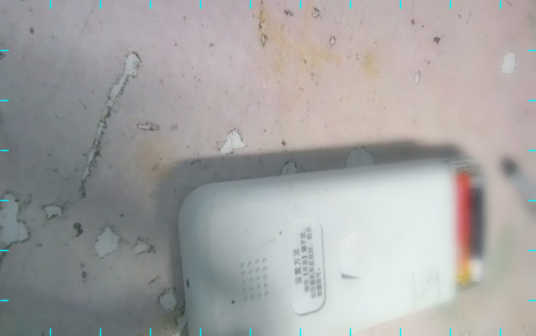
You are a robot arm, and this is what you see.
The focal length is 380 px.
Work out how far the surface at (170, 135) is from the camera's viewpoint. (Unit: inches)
Its depth is about 4.7 inches.
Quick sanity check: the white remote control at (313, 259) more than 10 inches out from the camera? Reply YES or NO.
NO
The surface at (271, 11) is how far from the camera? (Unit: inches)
It's 5.3 inches away.
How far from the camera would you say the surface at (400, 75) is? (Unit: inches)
It's about 6.4 inches away.
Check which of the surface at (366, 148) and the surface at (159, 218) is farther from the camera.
My answer is the surface at (366, 148).
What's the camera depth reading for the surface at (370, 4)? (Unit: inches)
Roughly 6.1 inches.
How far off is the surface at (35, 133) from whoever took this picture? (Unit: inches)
Roughly 4.0 inches from the viewpoint.
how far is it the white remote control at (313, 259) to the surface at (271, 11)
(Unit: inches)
Looks like 3.1 inches.
